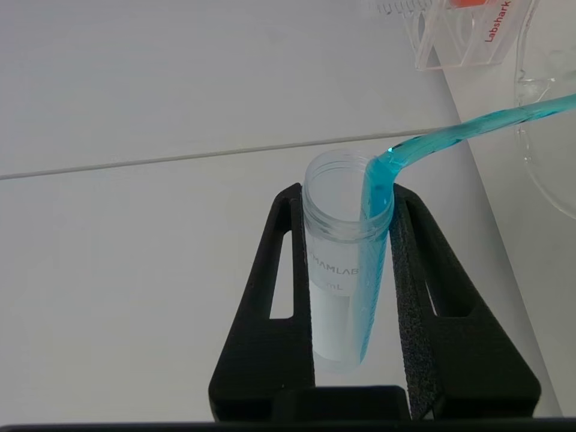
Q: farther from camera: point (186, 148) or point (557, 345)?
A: point (186, 148)
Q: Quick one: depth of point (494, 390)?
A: 6.2 cm
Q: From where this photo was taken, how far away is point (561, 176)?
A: 27.6 cm
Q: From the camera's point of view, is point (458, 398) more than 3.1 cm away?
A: yes
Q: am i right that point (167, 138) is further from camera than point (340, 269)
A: yes
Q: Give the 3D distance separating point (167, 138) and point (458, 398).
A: 45.2 cm
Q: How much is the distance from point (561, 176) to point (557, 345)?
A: 14.1 cm
